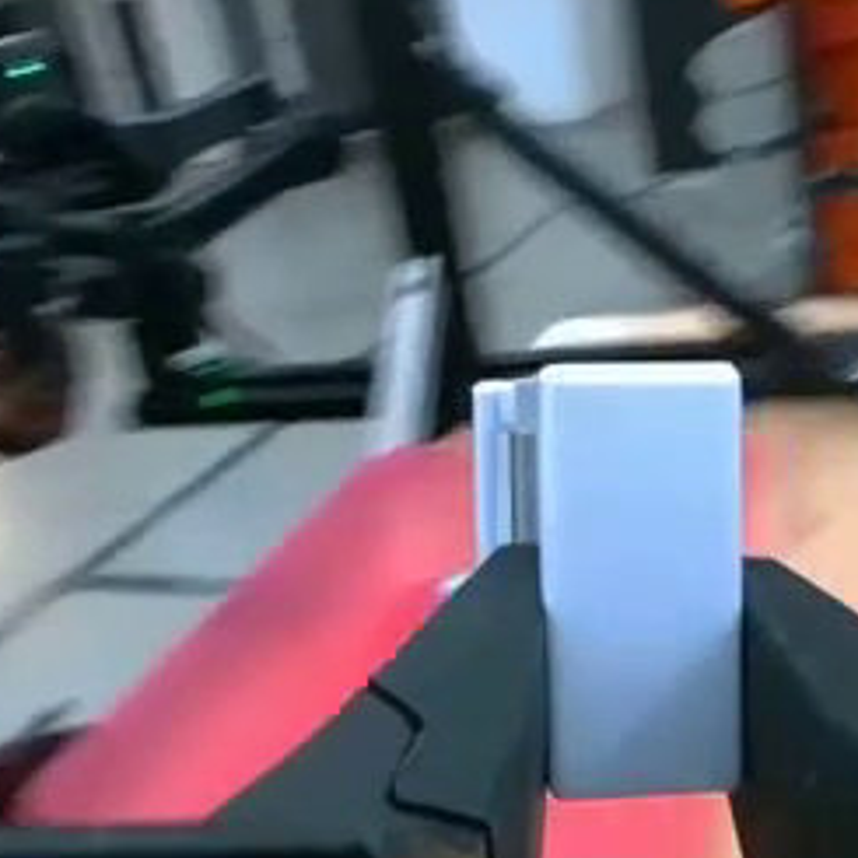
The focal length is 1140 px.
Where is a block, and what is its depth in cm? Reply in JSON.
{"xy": [639, 576], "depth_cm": 8.8}
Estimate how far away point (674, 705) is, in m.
0.089
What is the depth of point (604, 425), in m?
0.087
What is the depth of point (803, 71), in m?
2.480
